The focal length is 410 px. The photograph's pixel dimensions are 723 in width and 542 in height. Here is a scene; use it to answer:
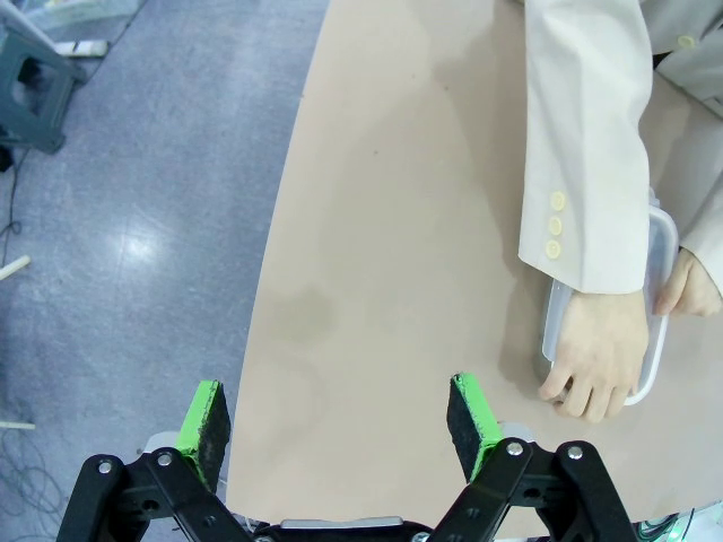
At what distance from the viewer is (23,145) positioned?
112.2 cm

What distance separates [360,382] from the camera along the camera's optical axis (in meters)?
0.363

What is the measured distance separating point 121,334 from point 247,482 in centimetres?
104.3

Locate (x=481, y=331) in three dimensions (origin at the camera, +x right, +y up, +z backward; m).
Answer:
(0.112, -0.051, -0.371)

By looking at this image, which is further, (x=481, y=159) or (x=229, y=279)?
(x=229, y=279)

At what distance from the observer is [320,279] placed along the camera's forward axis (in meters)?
0.356

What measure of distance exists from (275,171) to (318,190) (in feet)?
2.872

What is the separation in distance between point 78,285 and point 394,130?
127.3 cm

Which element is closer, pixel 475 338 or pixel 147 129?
pixel 475 338

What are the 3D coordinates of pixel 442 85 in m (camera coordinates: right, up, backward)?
(0.077, 0.182, -0.358)

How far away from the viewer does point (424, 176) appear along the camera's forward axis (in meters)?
0.360

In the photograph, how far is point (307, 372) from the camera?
14.12 inches

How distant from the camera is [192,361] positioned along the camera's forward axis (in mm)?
1175

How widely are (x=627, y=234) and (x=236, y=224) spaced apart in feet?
3.542

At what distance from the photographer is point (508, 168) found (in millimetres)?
368

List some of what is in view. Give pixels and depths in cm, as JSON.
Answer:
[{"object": "container", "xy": [656, 271], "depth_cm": 34.7}]

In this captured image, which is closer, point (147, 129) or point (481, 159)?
point (481, 159)

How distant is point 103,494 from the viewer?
0.073 metres
